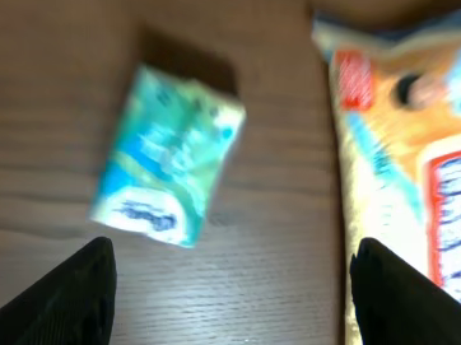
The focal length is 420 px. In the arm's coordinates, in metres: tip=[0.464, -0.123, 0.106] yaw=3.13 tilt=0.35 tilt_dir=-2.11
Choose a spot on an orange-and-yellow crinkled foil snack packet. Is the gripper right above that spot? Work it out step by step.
Orange-and-yellow crinkled foil snack packet: pixel (452, 91)
Going straight down, the gripper lands at: (191, 159)
Error right in the picture ≈ 0.116 m
Error up in the picture ≈ 0.032 m
Picture right, in the arm's axes = (cos(yaw), sin(yaw)) = (cos(3.13), sin(3.13)) = (-1.000, 0.012)
Picture up, in the arm's axes = (-sin(yaw), cos(yaw)) = (-0.012, -1.000)
Move = error right · picture right + error up · picture up = 0.116 · (-1.000, 0.012) + 0.032 · (-0.012, -1.000) = (-0.116, -0.031) m
Target = tip + move = (0.464, -0.123) + (-0.116, -0.031) = (0.348, -0.154) m
Distance to move = √((-0.116)² + (-0.031)²) = 0.120 m
Lined up (within 0.02 m)? 0.120 ≥ 0.02, so no
